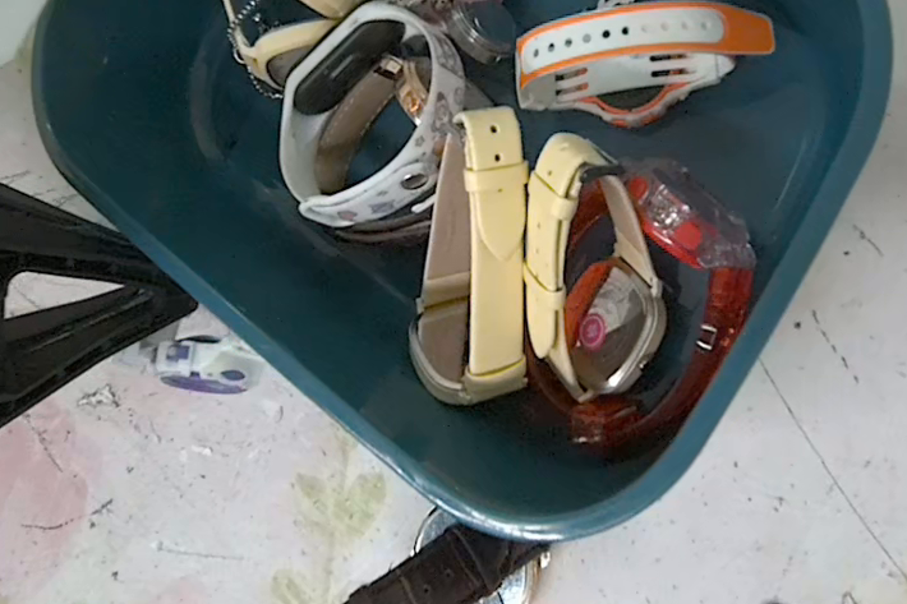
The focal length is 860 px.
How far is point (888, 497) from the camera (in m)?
0.231
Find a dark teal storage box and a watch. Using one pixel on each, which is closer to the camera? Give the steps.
Dark teal storage box: at (153, 119), depth ≈ 31.5 cm
Watch: at (478, 252), depth ≈ 22.6 cm
Comparison: 22.6 < 31.5
Answer: watch
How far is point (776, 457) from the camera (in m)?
0.243
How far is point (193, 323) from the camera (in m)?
0.323
